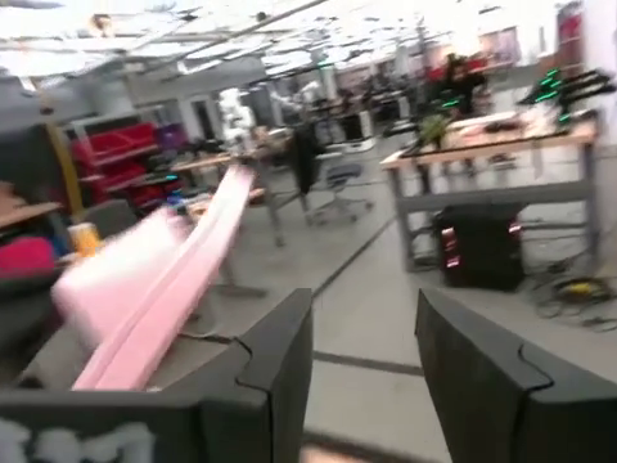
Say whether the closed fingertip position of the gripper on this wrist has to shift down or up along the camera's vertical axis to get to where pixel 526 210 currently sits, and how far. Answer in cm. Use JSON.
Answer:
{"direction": "up", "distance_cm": 14.9}

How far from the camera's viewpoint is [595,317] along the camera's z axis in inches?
80.00

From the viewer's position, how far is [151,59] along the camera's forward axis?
5151mm

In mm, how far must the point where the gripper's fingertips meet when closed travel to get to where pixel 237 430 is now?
68

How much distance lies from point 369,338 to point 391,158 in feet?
3.90

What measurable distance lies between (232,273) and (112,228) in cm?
99.3

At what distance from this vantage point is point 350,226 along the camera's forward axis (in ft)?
13.98

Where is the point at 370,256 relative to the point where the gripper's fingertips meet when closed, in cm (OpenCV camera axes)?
(51.1, 19.1, 337.1)

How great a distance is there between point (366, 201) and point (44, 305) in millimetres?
4680

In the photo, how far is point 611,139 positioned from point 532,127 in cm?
41.9

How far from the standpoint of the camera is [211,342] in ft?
9.08

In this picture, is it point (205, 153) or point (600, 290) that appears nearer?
point (600, 290)

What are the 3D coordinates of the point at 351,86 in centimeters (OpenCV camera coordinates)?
(56.0, -186.9, 536.4)

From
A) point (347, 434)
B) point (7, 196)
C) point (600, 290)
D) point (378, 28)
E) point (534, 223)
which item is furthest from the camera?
point (378, 28)

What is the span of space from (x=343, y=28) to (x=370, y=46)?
407mm

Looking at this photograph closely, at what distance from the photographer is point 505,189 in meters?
2.44

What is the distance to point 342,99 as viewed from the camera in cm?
537.1

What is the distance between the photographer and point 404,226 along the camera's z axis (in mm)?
3029

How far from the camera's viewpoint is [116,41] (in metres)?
4.90

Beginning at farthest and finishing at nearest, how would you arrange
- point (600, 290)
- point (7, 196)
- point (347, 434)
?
1. point (7, 196)
2. point (600, 290)
3. point (347, 434)

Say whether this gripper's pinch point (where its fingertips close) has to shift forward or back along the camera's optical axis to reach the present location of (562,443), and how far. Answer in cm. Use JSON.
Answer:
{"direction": "back", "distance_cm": 6.0}

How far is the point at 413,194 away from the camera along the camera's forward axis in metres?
2.92

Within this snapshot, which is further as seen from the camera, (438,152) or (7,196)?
(7,196)

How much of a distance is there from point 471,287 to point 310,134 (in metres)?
2.57

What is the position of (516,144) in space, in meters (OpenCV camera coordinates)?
(1.176, -0.491, 2.307)

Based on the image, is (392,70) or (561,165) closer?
(561,165)

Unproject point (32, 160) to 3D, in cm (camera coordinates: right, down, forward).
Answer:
(-297.7, -77.2, 457.5)
